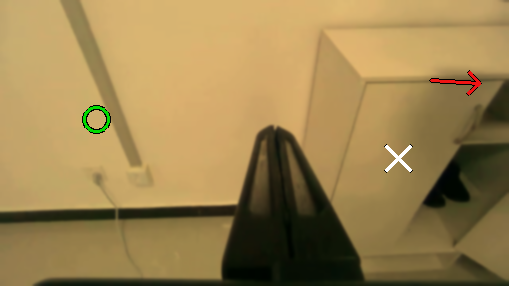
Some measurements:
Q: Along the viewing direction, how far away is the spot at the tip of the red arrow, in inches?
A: 17.5 inches
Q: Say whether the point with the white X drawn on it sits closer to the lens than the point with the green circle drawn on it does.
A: yes
